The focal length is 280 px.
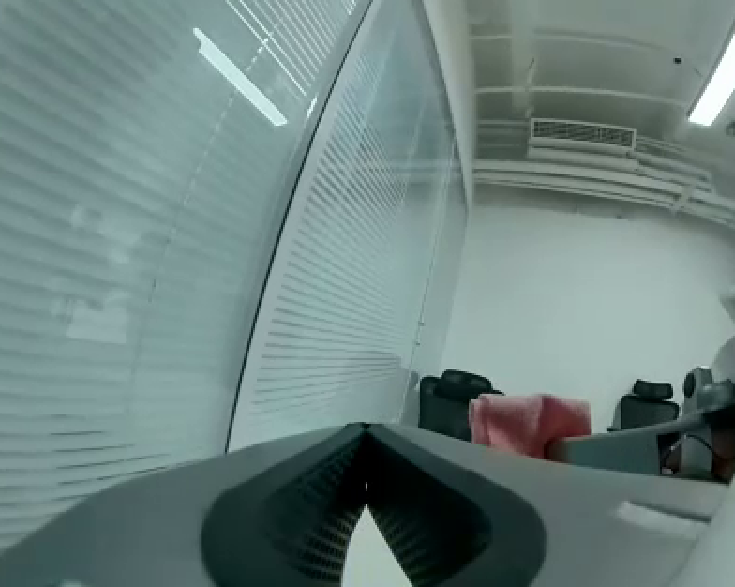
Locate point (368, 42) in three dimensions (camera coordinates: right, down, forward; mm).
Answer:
(6, -649, 583)

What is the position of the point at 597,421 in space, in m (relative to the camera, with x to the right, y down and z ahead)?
(1.842, 1.027, 1.799)

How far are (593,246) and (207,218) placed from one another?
2989mm

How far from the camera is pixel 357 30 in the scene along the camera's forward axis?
51.4cm

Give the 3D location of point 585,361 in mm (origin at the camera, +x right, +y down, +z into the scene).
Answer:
(1814, 565, 1987)

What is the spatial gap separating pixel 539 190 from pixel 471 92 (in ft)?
3.96

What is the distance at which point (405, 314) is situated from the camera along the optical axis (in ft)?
3.92

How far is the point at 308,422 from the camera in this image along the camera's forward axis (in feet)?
2.01

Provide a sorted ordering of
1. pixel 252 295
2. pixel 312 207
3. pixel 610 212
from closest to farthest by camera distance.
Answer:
pixel 252 295 → pixel 312 207 → pixel 610 212

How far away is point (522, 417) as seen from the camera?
15.8 centimetres

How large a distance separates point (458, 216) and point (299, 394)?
198.0cm

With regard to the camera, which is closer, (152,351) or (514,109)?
(152,351)

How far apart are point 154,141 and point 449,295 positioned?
7.015 feet

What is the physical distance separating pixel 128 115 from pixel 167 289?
0.20m

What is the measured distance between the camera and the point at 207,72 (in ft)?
0.88

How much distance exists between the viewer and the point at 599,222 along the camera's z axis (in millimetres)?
2234

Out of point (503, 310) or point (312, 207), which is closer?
point (312, 207)

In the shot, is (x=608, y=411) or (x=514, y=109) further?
(x=514, y=109)

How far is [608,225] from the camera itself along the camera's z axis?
2192mm

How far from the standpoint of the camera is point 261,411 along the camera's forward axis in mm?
468

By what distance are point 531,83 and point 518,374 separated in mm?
2525

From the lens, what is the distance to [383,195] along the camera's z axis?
0.81 m

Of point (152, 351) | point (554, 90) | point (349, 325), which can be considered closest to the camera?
point (152, 351)
